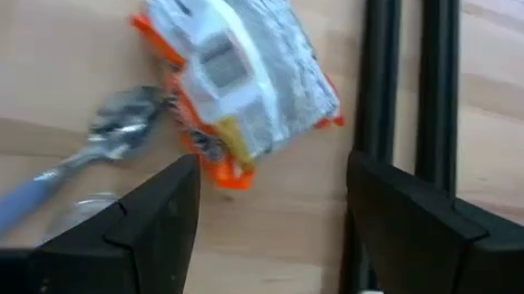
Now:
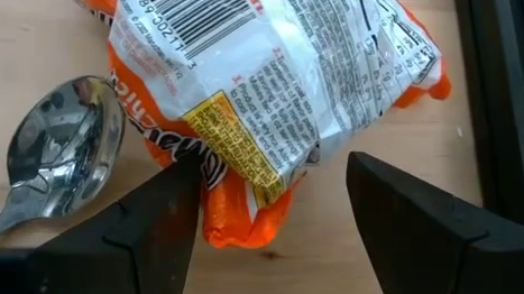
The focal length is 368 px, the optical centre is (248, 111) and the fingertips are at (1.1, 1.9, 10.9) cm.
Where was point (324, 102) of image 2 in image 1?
[277, 123]
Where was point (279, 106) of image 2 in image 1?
[256, 122]
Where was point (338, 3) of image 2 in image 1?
[290, 74]
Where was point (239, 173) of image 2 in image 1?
[233, 154]
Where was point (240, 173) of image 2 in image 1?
[233, 154]
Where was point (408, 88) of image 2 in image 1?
[321, 118]
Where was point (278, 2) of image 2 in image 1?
[262, 72]
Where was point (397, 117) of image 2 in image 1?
[313, 133]
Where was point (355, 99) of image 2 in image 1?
[292, 122]
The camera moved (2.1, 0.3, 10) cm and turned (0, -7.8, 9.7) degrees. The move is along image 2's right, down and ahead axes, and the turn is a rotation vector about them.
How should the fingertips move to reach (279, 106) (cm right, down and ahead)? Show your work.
Same point in image 1: (256, 122)
Lens distortion: small, but the parallax is too slight for a reliable depth
Estimated depth ≈ 9.3 cm
Right of the camera = (x - centre x) · depth / focal length = (279 - 248) · 9.3 / 368 = 0.8 cm
Down from the camera = (y - centre y) · depth / focal length = (106 - 111) · 9.3 / 368 = -0.1 cm
From the fingertips = (right, down, depth) - fingertips = (0.8, -0.1, 9.3) - (1.1, 1.9, 10.9) = (-0.3, -2.0, -1.6) cm
Is that point where the fingertips would close? no
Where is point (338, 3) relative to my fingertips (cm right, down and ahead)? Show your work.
Same point in image 1: (290, 74)
Lens distortion: small
Corrected for the turn = (290, 74) rotated by (0, 7.8, -9.7) degrees = (335, 62)
Disparity in y = 62 - 3 = 59 px
Pixels from centre = 62 - 111 = -49 px
Depth = (focal length · move down - pixels from centre · move ahead) / disparity = (368 · 0.3 - (-49) · 10) / 59 = (110.4 - (-490)) / 59 = 600.4 / 59 = 10.2 cm
Right of the camera = (x - centre x) · depth / focal length = (338 - 248) · 10.2 / 368 = 2.5 cm
Down from the camera = (y - centre y) · depth / focal length = (3 - 111) · 10.2 / 368 = -3.0 cm
From the fingertips = (right, down, depth) - fingertips = (2.5, -3.0, 10.2) - (1.1, 1.9, 10.9) = (1.4, -4.9, -0.7) cm
Is that point where the fingertips would close? no
